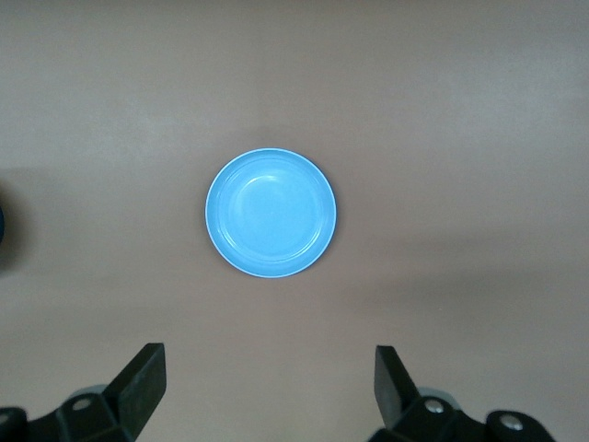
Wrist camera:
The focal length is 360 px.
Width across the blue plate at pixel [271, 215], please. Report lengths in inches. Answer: approximately 7.8 inches
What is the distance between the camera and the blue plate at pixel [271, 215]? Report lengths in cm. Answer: approximately 56.0 centimeters
